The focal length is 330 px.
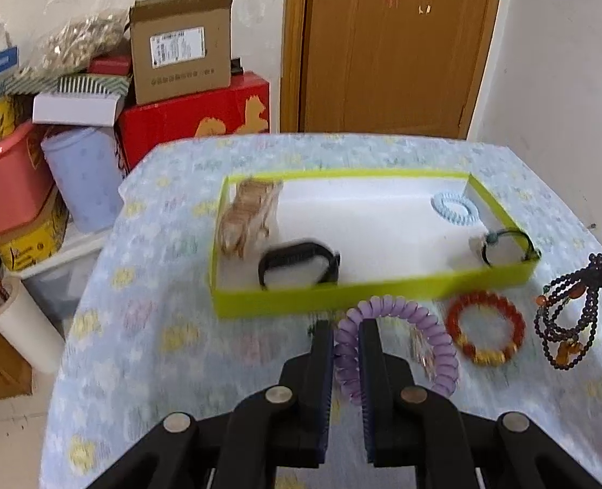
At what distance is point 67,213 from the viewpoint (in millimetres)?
741

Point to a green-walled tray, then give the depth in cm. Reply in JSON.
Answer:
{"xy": [328, 298], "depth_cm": 23.1}

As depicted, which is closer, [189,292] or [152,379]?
[152,379]

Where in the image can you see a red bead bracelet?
(484, 327)

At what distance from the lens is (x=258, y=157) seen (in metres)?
0.42

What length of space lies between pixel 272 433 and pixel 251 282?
0.633ft

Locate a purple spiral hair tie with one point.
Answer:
(403,347)

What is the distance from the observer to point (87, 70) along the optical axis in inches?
21.13

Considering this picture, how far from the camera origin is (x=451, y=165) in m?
0.43

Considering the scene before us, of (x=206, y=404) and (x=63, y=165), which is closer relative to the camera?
(x=206, y=404)

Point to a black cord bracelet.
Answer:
(505, 245)

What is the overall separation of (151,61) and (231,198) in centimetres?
56.0

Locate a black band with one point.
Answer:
[295, 258]

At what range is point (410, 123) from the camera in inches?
47.68

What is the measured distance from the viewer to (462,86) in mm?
1180

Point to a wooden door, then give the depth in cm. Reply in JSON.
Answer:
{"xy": [392, 12], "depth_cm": 86.2}

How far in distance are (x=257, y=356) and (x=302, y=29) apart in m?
0.95

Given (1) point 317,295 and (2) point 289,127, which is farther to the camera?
(2) point 289,127

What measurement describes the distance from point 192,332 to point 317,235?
0.473ft

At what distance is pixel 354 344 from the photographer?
12.4cm

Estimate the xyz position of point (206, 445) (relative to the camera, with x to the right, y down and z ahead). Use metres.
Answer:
(-0.024, 0.047, 0.067)

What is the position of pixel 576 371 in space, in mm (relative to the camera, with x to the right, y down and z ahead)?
(221, 107, 187)

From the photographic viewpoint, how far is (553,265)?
280 millimetres
